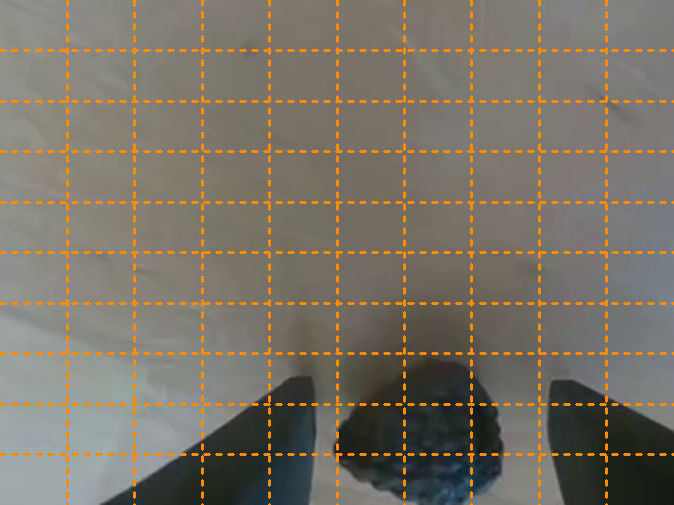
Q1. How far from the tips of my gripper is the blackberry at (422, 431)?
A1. 1 cm

